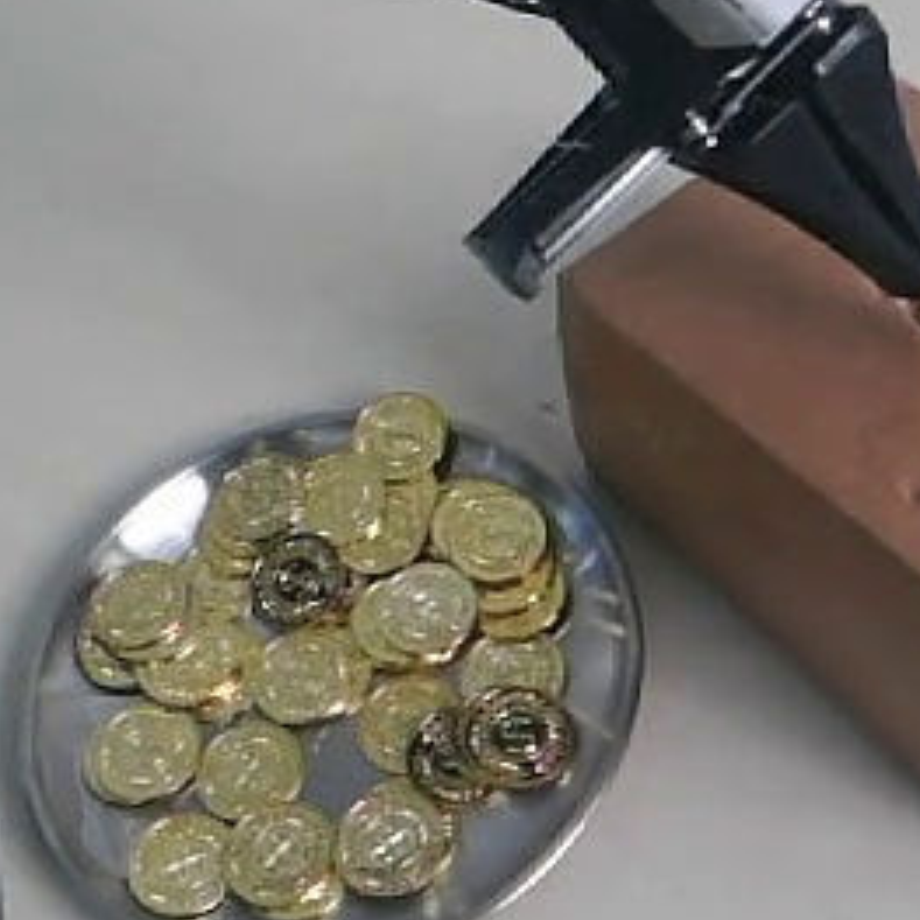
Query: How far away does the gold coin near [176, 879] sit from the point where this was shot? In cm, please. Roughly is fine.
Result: 52
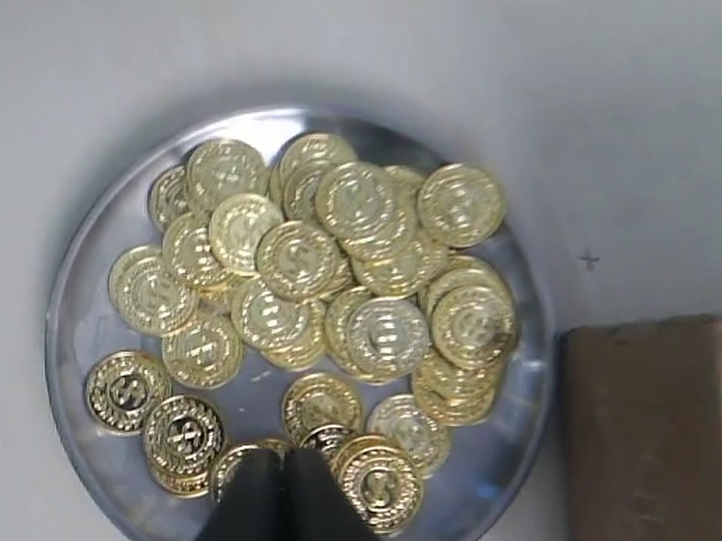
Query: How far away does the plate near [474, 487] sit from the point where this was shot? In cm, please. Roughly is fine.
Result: 27
